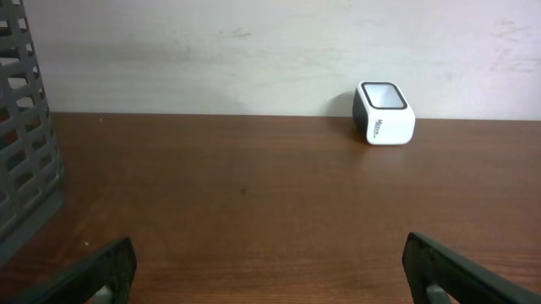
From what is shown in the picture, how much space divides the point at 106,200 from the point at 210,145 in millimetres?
188

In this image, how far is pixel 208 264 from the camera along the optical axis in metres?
0.281

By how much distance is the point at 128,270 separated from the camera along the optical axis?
9.0cm

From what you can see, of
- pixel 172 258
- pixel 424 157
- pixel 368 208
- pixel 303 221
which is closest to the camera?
pixel 172 258

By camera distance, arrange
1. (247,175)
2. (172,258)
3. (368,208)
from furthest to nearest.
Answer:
(247,175) → (368,208) → (172,258)

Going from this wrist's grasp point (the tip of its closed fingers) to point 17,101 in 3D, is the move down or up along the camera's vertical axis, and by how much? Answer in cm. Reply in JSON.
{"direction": "up", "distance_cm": 8.4}

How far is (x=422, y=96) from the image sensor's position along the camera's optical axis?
2.019 ft

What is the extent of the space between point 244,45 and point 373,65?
0.898 ft

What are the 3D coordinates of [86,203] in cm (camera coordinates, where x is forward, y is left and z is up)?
(35.2, 23.9, -6.7)

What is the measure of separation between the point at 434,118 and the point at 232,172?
1.636ft

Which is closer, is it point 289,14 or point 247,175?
point 247,175

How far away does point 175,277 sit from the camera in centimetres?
26.7

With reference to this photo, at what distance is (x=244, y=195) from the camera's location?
37.9 cm

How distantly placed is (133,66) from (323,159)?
0.443 meters

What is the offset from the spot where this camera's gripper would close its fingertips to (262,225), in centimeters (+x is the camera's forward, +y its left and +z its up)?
(23.6, 1.0, -5.5)

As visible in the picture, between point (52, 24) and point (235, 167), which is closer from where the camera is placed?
point (235, 167)

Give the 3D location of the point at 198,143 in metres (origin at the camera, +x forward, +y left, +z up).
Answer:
(0.502, 0.134, 0.017)

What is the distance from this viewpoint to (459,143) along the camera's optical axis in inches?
20.83

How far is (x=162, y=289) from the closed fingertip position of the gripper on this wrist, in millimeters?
213

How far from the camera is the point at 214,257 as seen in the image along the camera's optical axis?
288 mm

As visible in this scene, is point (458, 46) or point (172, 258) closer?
point (172, 258)

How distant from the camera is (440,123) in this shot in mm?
611

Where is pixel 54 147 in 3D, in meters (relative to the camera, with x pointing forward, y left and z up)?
(0.316, 0.253, 0.006)

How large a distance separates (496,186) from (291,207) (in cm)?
32.3

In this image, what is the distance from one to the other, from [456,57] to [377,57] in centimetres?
17.0

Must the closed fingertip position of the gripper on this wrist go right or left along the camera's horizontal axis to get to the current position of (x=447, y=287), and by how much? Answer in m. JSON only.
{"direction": "right", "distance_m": 0.048}

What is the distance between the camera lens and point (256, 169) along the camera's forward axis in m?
0.433
